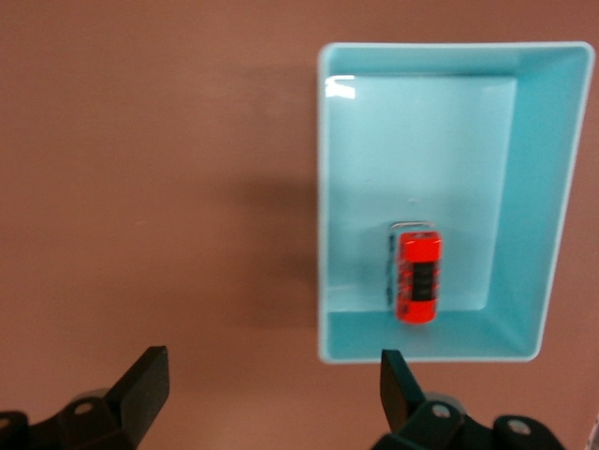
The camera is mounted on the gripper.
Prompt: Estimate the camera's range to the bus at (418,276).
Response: 42.3 cm.

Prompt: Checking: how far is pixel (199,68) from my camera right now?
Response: 41.4 cm.

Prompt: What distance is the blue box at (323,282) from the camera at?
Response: 38.5 cm.

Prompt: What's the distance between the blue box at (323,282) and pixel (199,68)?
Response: 28.0 cm.

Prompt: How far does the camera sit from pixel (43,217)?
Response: 45.2 cm.

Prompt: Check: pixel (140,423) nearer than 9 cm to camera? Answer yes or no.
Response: No.

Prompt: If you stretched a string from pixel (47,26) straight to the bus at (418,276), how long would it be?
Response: 50.7 cm.

